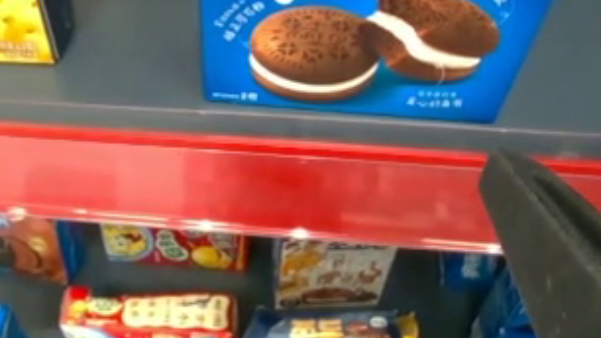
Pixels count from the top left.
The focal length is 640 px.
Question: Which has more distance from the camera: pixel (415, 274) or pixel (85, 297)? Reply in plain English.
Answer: Pixel (415, 274) lies farther out.

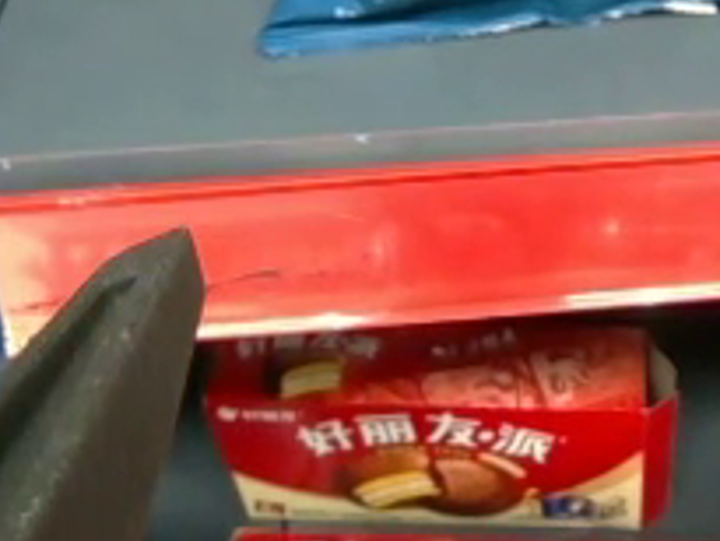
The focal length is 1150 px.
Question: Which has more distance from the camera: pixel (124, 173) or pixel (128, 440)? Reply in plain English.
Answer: Pixel (124, 173) lies farther out.

